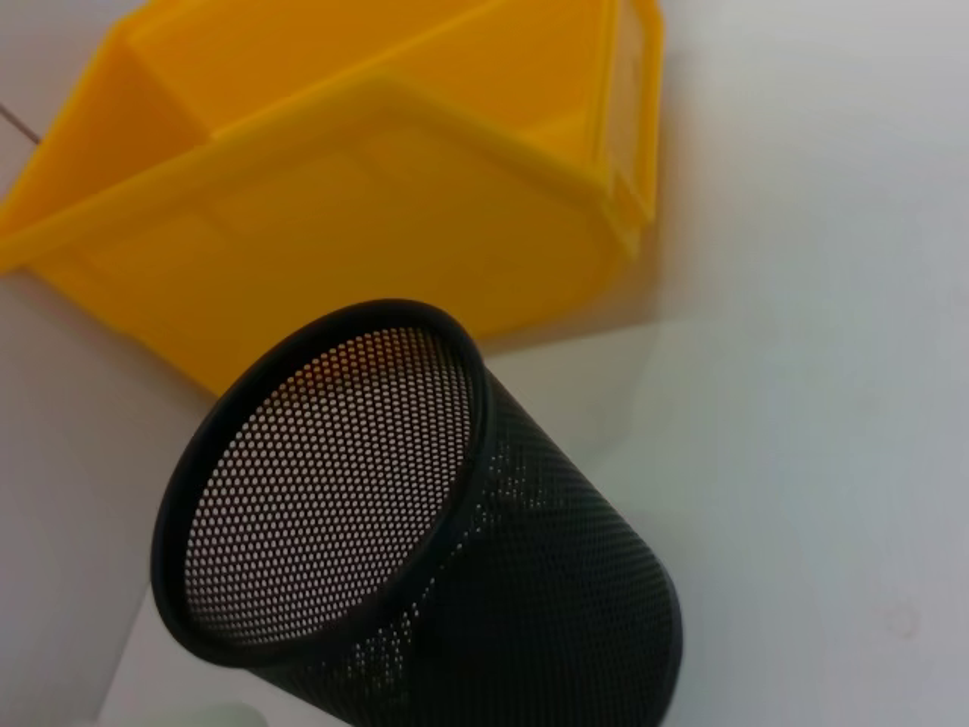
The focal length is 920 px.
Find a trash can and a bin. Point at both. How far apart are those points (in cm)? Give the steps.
Trash can: at (379, 541), depth ≈ 22.2 cm
Bin: at (253, 167), depth ≈ 26.8 cm
Difference across the image ≈ 10.8 cm
Depth difference = 26.8 − 22.2 = 4.6 cm
Total distance = √(difference across the image² + depth difference²) = √(10.8² + 4.6²) = 11.7 cm
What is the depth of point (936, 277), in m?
0.255
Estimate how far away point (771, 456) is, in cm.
25.0
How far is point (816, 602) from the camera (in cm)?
22.1
